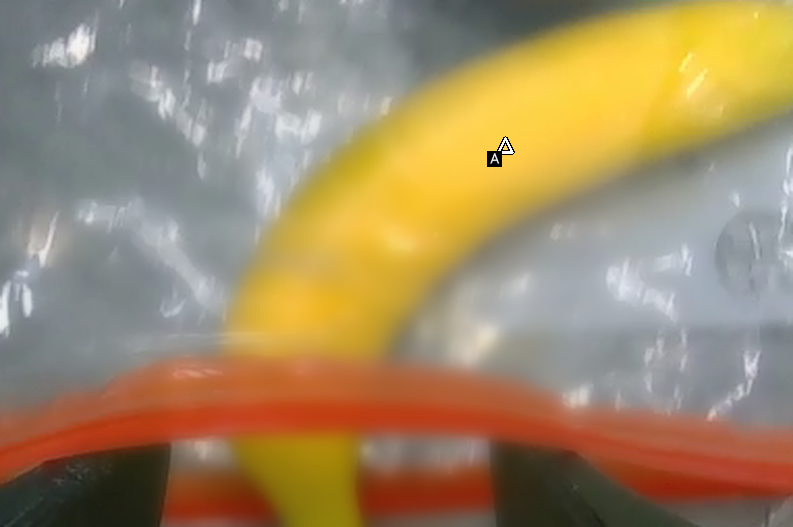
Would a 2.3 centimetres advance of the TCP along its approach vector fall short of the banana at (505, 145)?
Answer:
yes
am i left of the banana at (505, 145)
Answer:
yes
